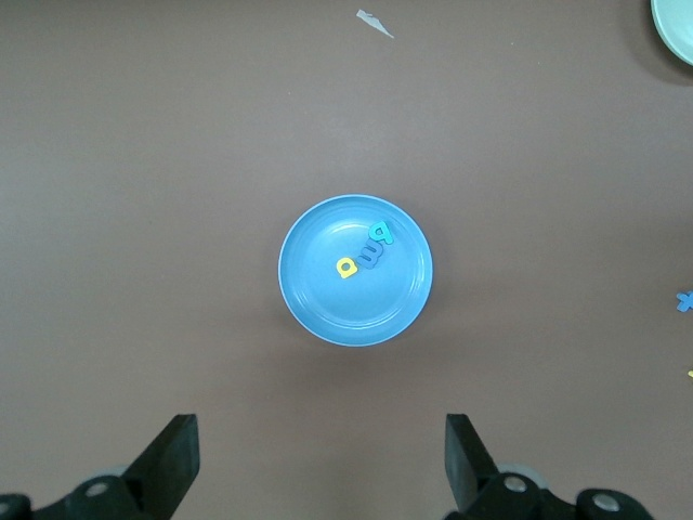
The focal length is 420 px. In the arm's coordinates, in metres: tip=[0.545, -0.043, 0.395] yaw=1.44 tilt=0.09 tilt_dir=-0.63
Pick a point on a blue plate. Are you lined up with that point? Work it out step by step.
Blue plate: at (354, 257)
Going straight down, the gripper lands at: (354, 262)
Offset right in the image ≈ -0.001 m
Offset up in the image ≈ 0.007 m
Image right, in the arm's axes = (cos(yaw), sin(yaw)) = (cos(1.44), sin(1.44)) = (0.130, 0.991)
Image up, in the arm's axes = (-sin(yaw), cos(yaw)) = (-0.991, 0.130)
Move = offset right * image right + offset up * image up = -0.001 * (0.130, 0.991) + 0.007 * (-0.991, 0.130) = (-0.007, 0.000) m
New position = tip + move = (0.545, -0.043) + (-0.007, 0.000) = (0.538, -0.043) m
Distance to move = sqrt((-0.007)^2 + 0.000^2) = 0.007 m
Lined up (within 0.02 m)? 0.007 < 0.02, so yes
